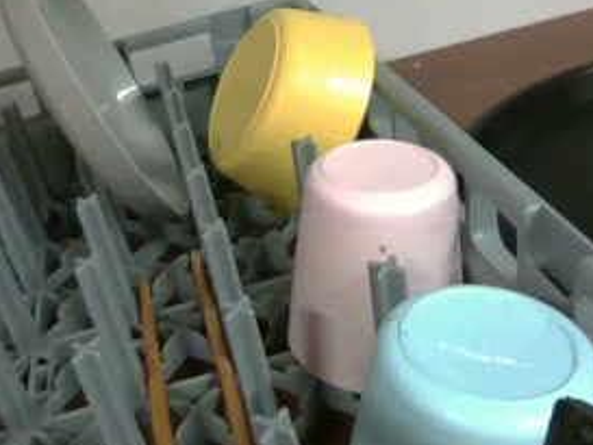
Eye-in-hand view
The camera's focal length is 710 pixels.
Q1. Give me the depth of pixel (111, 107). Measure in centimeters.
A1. It's roughly 45.5 cm from the lens.

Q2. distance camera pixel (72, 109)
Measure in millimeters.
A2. It's roughly 316 mm from the lens.

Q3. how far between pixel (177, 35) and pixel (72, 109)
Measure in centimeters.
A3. Around 20.7 cm, point to point.

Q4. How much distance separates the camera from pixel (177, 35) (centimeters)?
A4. Roughly 50.4 cm from the viewpoint.

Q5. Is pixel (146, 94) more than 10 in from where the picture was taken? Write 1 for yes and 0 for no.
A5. 1

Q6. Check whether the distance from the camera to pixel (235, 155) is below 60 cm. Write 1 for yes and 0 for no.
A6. 1

